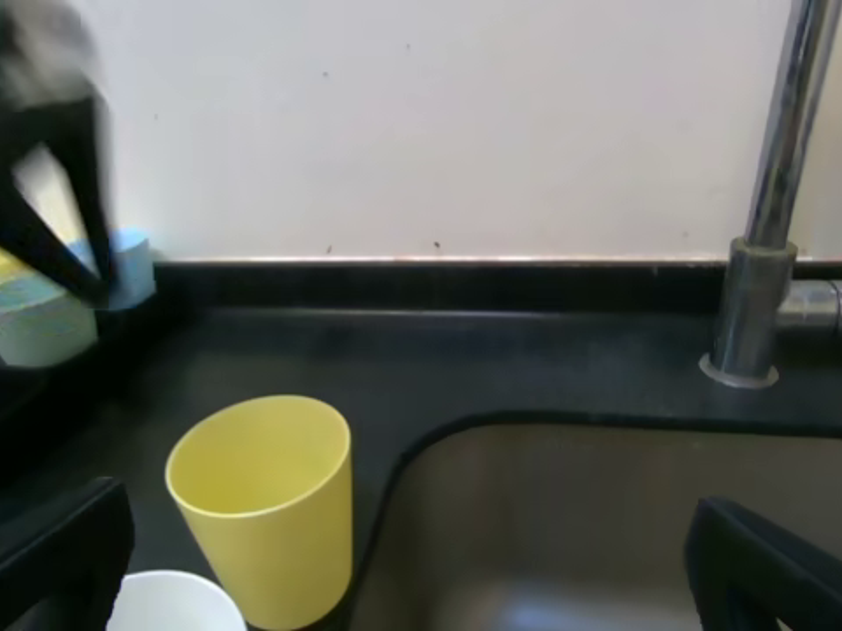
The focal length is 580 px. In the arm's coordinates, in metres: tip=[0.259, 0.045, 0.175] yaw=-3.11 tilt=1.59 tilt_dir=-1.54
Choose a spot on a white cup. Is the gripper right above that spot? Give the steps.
White cup: pixel (176, 607)
Where the gripper would land: below the picture
Gap right in the picture ≈ -0.089 m
Gap up in the picture ≈ 0.048 m
Picture right, in the arm's axes = (cos(yaw), sin(yaw)) = (cos(-3.11), sin(-3.11)) = (-1.000, -0.032)
Picture up, in the arm's axes = (-sin(yaw), cos(yaw)) = (0.032, -1.000)
Move = gap right · picture right + gap up · picture up = -0.089 · (-1.000, -0.032) + 0.048 · (0.032, -1.000) = (0.091, -0.045) m
Goal = tip + move = (0.259, 0.045) + (0.091, -0.045) = (0.350, 0.000) m
Length of the move = √(0.091² + (-0.045)²) = 0.102 m
Lined up (within 0.02 m)? 0.102 ≥ 0.02, so no
